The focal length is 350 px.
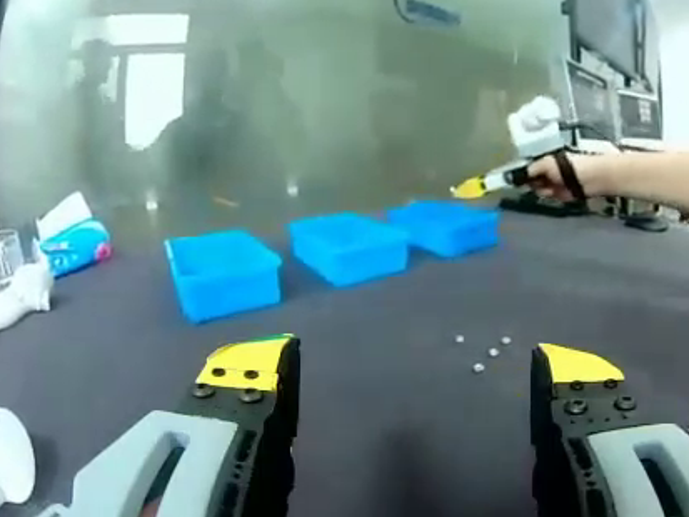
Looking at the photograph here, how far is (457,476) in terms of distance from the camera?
163 millimetres

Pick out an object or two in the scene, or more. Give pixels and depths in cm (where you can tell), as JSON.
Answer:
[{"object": "dark table", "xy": [377, 444], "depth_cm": 19.6}, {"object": "tissue pack", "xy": [74, 244]}]

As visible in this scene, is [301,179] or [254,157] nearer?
[254,157]

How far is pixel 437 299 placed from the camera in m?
0.383

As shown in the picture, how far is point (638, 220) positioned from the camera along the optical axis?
0.541m

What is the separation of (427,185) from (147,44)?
2.440ft

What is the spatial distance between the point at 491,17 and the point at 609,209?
69.0cm

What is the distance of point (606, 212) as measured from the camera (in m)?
0.673

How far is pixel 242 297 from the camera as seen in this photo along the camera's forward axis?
0.368 m

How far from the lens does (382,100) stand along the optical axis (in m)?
0.756

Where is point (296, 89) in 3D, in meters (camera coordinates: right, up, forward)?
(-0.110, 0.333, 0.655)

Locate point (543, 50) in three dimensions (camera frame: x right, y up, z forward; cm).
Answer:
(71.3, 76.0, 99.0)

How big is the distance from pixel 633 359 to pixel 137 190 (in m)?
0.739

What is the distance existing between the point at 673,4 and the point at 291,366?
2957mm

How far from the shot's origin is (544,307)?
0.328 m

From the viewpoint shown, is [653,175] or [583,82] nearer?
[653,175]

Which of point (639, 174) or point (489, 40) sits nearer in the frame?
point (639, 174)

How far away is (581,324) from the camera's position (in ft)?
0.930
